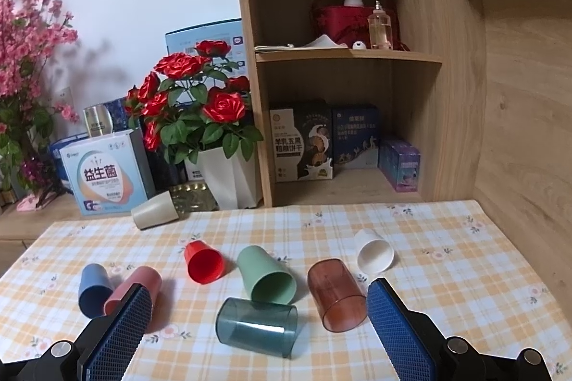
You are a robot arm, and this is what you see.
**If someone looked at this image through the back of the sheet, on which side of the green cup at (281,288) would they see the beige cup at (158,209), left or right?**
Right

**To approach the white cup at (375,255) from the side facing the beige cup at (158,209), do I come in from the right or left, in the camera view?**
Left

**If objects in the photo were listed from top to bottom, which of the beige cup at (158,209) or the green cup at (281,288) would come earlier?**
The beige cup

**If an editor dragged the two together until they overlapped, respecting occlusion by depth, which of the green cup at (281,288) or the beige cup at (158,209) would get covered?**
The beige cup

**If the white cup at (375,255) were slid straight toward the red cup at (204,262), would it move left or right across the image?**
Left

